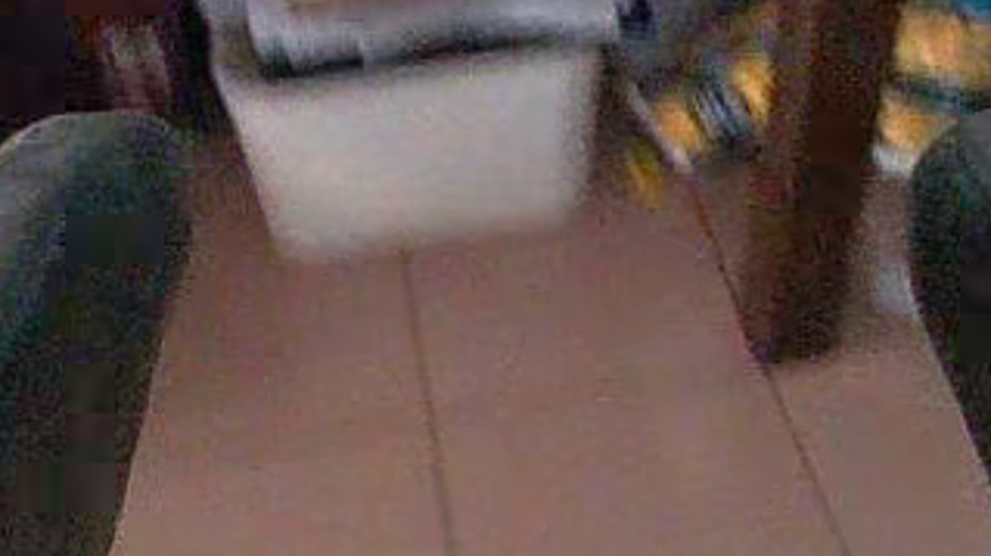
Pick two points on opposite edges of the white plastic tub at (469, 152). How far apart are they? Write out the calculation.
True size: about 28.9 cm
Endpoints: (246, 152), (591, 152)
Size in pixels = 591 - 246 = 345 px
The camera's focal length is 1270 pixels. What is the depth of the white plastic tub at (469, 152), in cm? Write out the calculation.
Depth = focal length * true size / size in pixels = 1270 * 28.9 / 345 = 106.4 cm
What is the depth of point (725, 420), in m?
0.96
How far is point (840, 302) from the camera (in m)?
0.96
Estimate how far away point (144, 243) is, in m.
0.09
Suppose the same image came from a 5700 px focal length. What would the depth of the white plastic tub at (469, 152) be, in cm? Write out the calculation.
Depth = focal length * true size / size in pixels = 5700 * 28.9 / 345 = 477.5 cm
